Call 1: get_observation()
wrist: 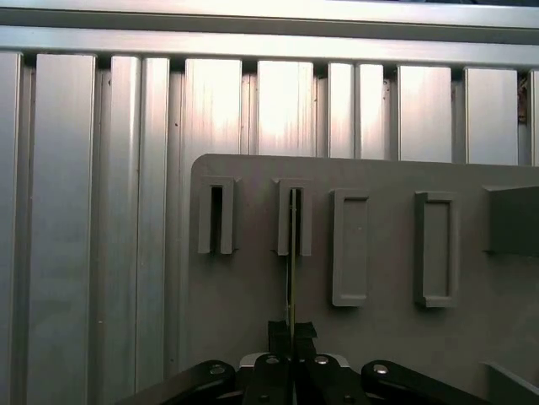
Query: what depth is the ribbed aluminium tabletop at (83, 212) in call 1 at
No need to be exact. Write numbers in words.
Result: Eighteen centimetres.
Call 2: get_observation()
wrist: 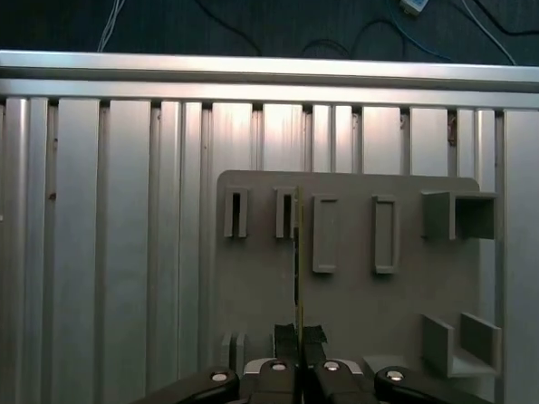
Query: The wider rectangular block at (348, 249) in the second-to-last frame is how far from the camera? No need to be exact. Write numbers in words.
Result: Seventeen centimetres.
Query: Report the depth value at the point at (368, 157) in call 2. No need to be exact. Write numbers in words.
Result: Twenty-nine centimetres.
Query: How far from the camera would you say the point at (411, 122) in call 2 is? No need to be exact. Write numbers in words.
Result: Twenty-nine centimetres.
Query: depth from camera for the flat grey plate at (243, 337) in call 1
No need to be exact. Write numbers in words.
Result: Seventeen centimetres.
